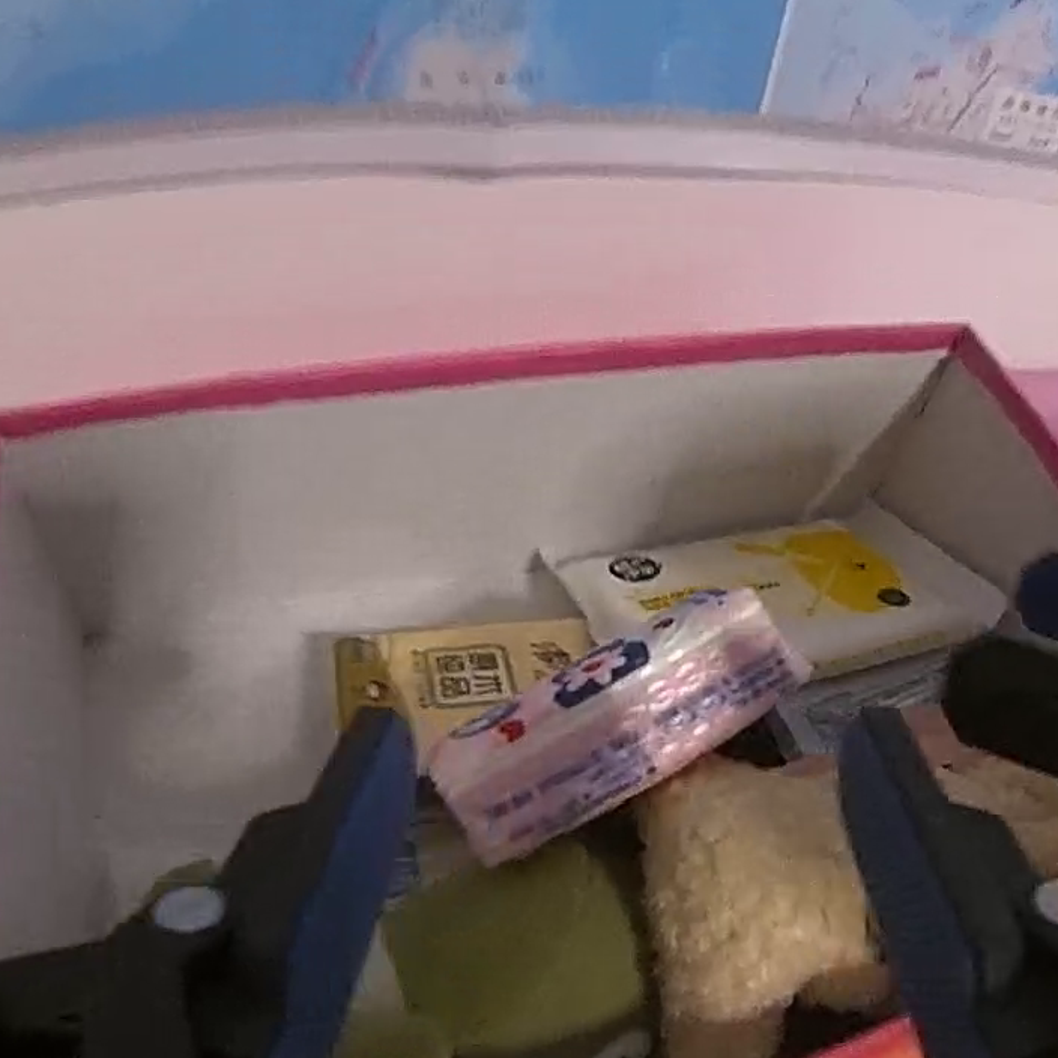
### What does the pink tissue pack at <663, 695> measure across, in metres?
Roughly 0.028 m.

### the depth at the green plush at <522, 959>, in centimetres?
The depth is 15.7 cm.

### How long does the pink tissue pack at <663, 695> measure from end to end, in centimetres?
It's 7.3 cm long.

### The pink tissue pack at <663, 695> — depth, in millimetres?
Maybe 174 mm.

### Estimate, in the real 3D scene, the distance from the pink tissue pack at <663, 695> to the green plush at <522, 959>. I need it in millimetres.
The distance is about 58 mm.

